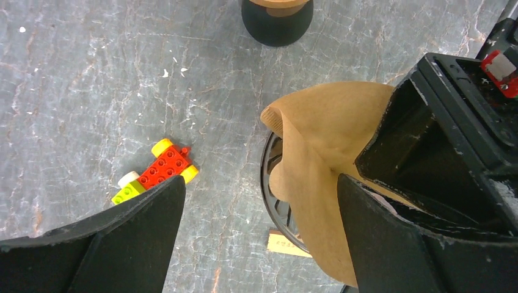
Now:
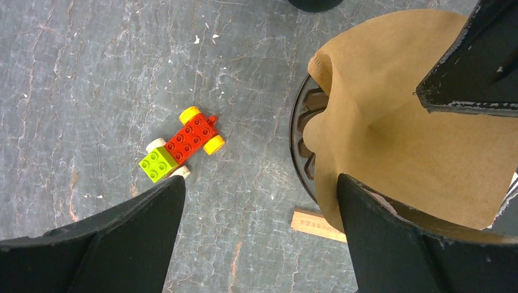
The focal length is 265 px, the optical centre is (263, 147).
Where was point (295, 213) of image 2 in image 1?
[271, 235]
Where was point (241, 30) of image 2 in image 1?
[209, 63]
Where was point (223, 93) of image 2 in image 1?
[194, 124]
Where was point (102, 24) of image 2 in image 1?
[66, 59]
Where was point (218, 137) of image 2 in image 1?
[192, 167]
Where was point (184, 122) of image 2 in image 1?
[156, 155]
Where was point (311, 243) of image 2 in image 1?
[288, 262]
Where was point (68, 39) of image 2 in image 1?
[27, 75]
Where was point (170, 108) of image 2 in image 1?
[141, 141]
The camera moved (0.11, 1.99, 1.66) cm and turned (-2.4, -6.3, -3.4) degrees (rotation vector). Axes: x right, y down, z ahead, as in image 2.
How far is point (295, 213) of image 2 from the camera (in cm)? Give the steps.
In image 1: (271, 235)
Lens distortion: small
With the camera's turn undone = (271, 235) rotated by (2.4, 6.3, 3.4) degrees = (295, 225)
Shift in y = 225 - 213 = 12 px
Pixels from centre = 225 - 147 = 78 px
Depth = (focal length * move down - pixels from centre * move ahead) / shift = (265 * 1.99 - 78 * 1.66) / 12 = (527.35 - 129.48) / 12 = 397.87 / 12 = 33.2 cm
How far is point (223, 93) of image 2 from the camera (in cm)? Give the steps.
In image 1: (194, 124)
Lens distortion: small
With the camera's turn undone = (194, 124) rotated by (2.4, 6.3, 3.4) degrees = (226, 110)
Shift in y = 110 - 93 = 17 px
Pixels from centre = 110 - 147 = -37 px
Depth = (focal length * move down - pixels from centre * move ahead) / shift = (265 * 1.99 - (-37) * 1.66) / 17 = (527.35 - (-61.42)) / 17 = 588.77 / 17 = 34.6 cm
